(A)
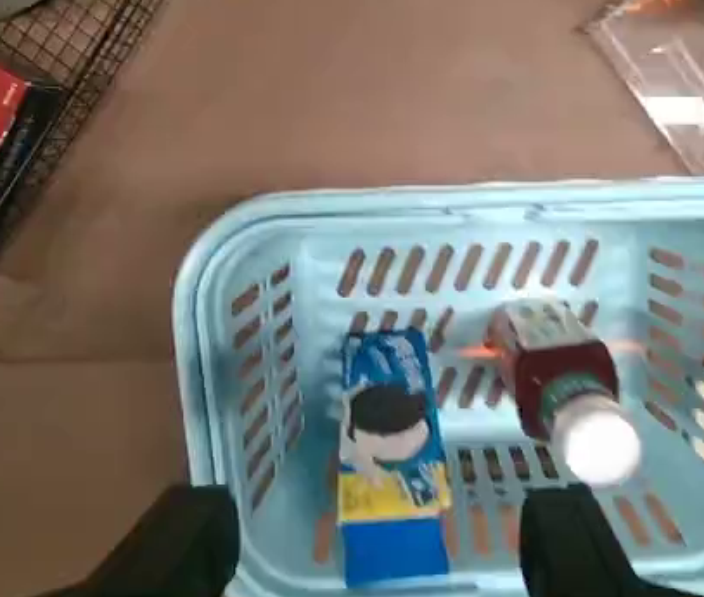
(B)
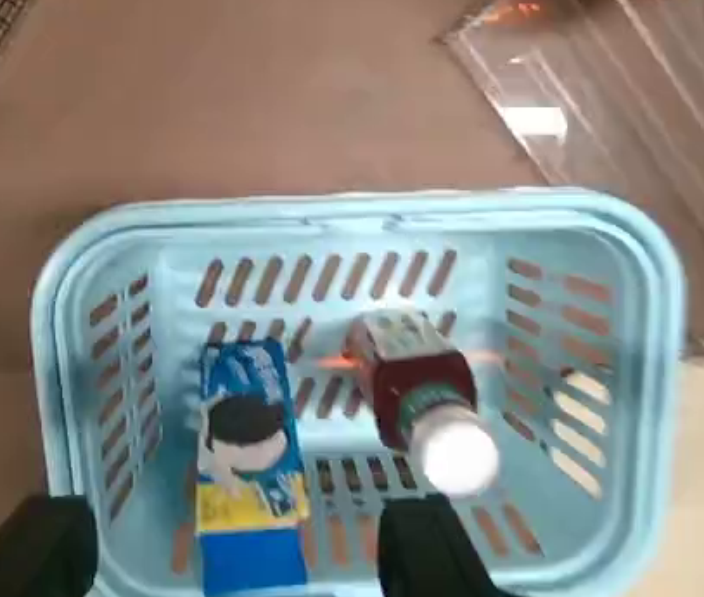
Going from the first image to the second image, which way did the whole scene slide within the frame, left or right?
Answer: Left
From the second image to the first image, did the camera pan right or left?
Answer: Left
